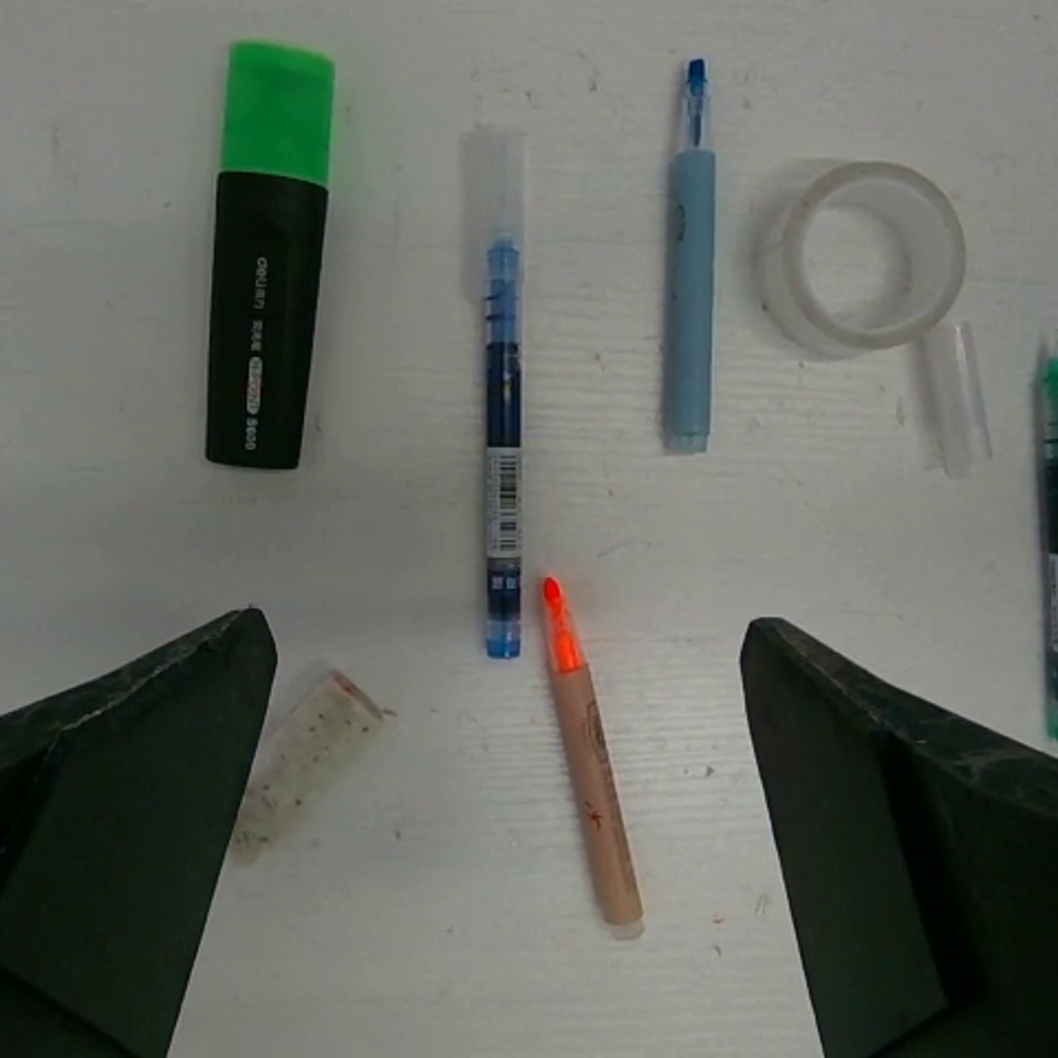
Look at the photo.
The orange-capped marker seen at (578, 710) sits 24.0 centimeters from the camera.
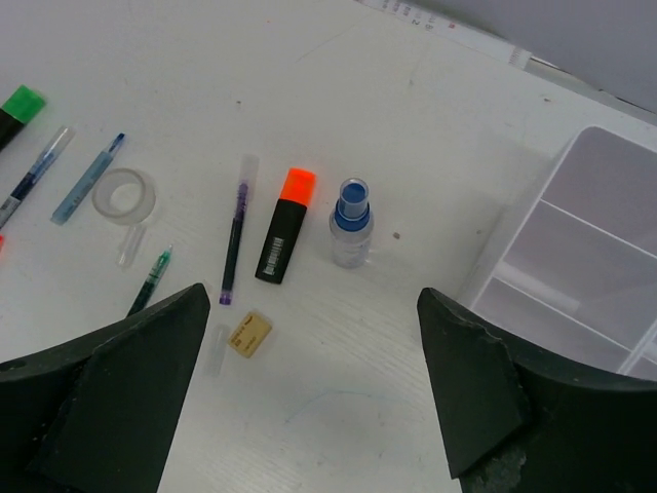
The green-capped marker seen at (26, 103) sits 39.9 centimeters from the camera.
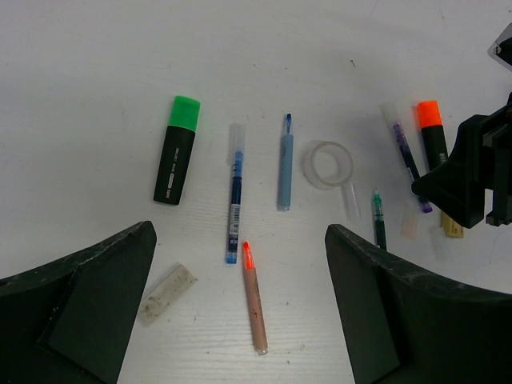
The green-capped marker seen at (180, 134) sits 29.9 centimeters from the camera.
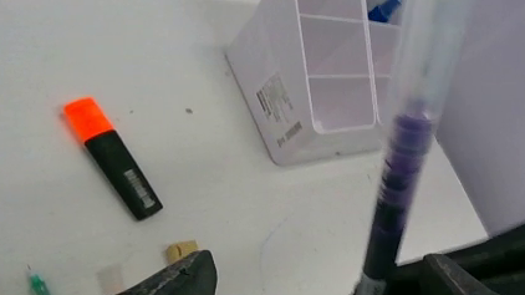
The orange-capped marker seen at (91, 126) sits 37.6 centimeters from the camera.
